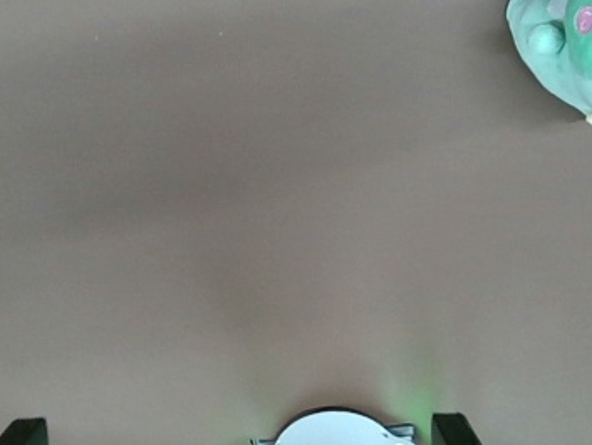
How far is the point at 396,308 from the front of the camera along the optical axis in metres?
0.681

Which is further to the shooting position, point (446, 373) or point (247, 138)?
point (446, 373)

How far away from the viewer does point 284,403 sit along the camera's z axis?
74.4 centimetres

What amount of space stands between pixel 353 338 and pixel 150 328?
8.57 inches

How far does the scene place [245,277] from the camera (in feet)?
2.193

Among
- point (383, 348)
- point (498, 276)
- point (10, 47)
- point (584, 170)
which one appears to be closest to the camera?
point (10, 47)

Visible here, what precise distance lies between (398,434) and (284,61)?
0.444 meters

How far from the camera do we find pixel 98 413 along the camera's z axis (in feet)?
2.489

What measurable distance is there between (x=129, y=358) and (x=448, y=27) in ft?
1.567

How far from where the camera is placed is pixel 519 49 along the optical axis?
528 mm

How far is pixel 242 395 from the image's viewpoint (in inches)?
29.15

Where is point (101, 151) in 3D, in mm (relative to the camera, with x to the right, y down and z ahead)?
(-185, -67, 609)

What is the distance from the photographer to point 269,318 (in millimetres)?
691

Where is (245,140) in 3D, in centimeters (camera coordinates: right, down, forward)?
(-4.7, -7.7, 60.0)

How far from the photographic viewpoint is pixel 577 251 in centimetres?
64.4

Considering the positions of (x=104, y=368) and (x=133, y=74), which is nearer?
(x=133, y=74)

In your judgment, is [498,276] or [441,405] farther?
[441,405]

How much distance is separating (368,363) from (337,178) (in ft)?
0.726

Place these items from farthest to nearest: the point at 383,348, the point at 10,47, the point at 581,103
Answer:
the point at 383,348
the point at 10,47
the point at 581,103

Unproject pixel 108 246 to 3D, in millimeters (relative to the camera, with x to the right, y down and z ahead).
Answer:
(-190, 23, 656)

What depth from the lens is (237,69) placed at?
570 mm

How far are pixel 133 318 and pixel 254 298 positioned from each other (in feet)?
0.438

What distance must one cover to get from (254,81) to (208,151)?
0.266 feet
